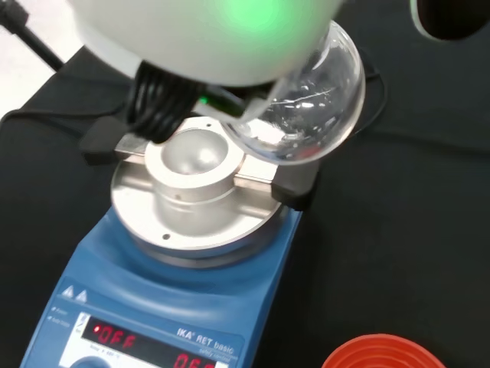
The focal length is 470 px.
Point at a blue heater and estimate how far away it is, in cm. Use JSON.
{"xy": [169, 285], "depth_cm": 35.0}
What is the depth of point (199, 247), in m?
0.335
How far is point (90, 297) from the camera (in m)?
0.357
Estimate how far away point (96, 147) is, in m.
0.373
